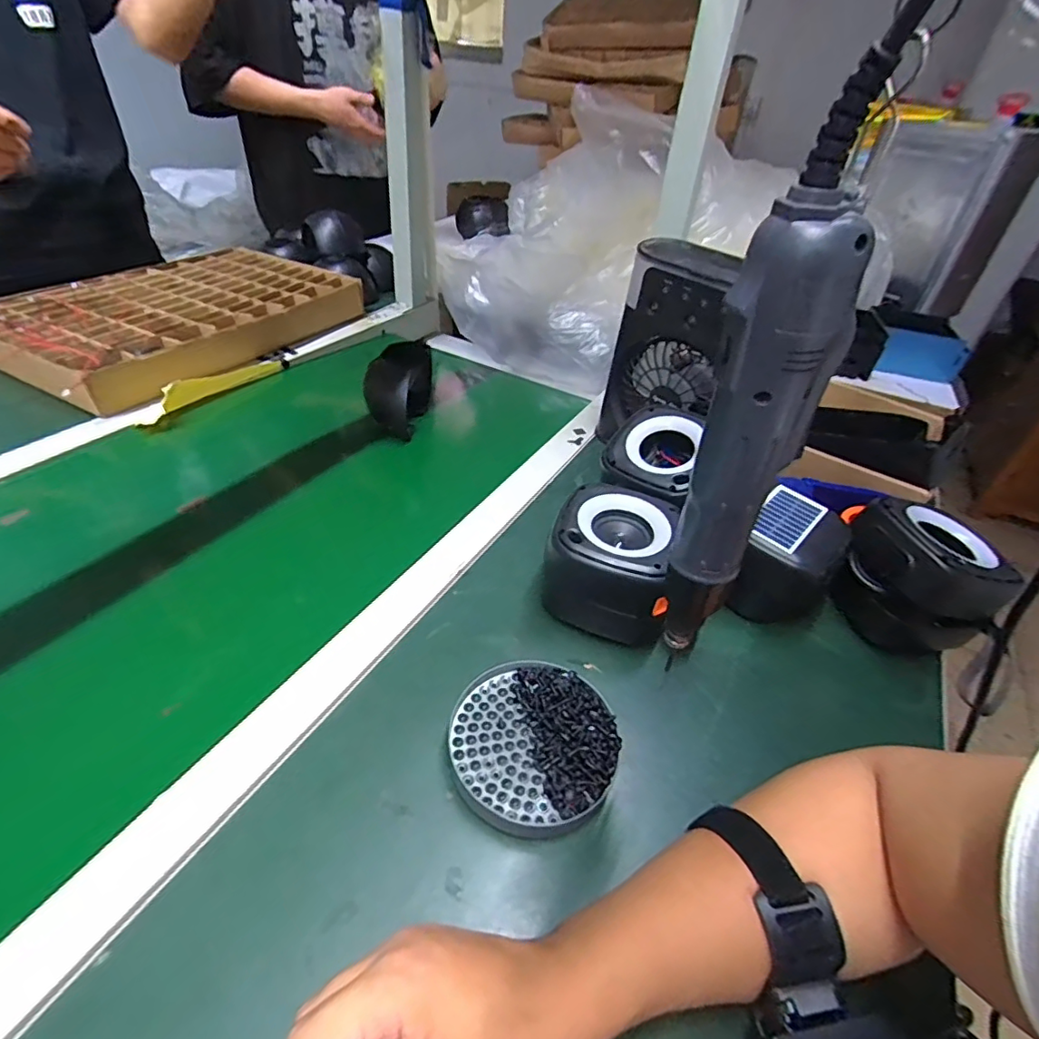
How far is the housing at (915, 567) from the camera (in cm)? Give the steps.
Edges: (852, 518), (984, 632)
Real size parallel to the image plane ≈ 15.2 cm
Apparent size = √((984 - 852)² + (632 - 518)²) = 174 px
Focal length ≈ 560 px
Depth = focal length × real size / apparent size = 560 × 15.2 / 174 = 48.9 cm
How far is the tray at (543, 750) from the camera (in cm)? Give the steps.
Edges: (534, 661), (534, 839)
Real size parallel to the image plane ≈ 12.3 cm
Apparent size = 839 - 661 = 178 px
Depth = focal length × real size / apparent size = 560 × 12.3 / 178 = 38.7 cm
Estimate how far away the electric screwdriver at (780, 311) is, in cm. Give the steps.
Edges: (881, 48), (671, 648)
Real size parallel to the image plane ≈ 24.8 cm
Apparent size = √((881 - 671)² + (648 - 48)²) = 636 px
Depth = focal length × real size / apparent size = 560 × 24.8 / 636 = 21.8 cm
